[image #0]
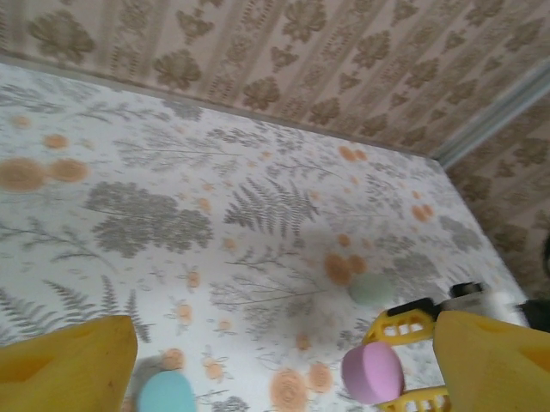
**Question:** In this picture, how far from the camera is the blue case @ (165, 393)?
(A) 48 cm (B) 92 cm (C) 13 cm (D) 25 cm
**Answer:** (D) 25 cm

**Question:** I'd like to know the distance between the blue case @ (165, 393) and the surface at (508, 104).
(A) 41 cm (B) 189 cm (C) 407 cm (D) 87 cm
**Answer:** (D) 87 cm

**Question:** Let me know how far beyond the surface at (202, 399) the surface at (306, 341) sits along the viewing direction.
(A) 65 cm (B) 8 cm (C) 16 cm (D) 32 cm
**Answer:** (B) 8 cm

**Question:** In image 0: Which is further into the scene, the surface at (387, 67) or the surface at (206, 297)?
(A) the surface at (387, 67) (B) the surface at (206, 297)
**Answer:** (A) the surface at (387, 67)

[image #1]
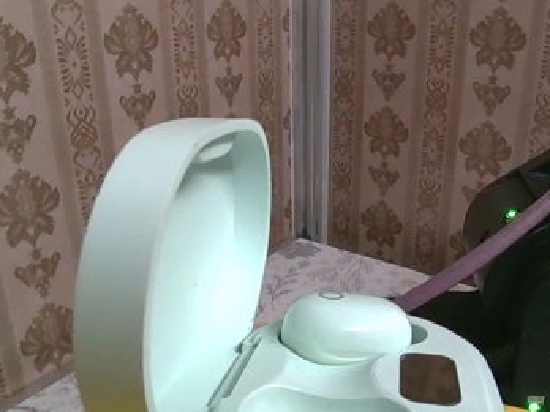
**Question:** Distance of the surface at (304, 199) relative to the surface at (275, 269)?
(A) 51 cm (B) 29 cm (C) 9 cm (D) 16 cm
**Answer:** (D) 16 cm

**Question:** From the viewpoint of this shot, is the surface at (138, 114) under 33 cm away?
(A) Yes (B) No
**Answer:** (B) No

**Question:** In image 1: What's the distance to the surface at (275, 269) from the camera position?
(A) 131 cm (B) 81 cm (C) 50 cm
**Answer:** (B) 81 cm

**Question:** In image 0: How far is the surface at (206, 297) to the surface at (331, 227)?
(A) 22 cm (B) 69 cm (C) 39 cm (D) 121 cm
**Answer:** (A) 22 cm

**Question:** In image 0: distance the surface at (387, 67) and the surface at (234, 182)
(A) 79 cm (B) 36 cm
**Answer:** (B) 36 cm

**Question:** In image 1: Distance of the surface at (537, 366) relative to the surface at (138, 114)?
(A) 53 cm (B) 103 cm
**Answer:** (A) 53 cm

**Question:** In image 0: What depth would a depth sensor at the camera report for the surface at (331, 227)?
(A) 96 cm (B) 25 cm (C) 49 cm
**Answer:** (C) 49 cm

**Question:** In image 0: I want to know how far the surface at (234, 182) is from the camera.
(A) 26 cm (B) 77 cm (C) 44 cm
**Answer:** (C) 44 cm

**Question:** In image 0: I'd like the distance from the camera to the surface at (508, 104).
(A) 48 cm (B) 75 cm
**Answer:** (B) 75 cm

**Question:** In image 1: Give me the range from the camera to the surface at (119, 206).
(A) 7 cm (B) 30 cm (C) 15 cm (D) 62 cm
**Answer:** (A) 7 cm

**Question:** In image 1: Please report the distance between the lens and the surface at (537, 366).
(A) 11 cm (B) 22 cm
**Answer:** (B) 22 cm

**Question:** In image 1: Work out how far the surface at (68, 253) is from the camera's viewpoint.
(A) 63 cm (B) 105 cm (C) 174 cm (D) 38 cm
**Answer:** (A) 63 cm

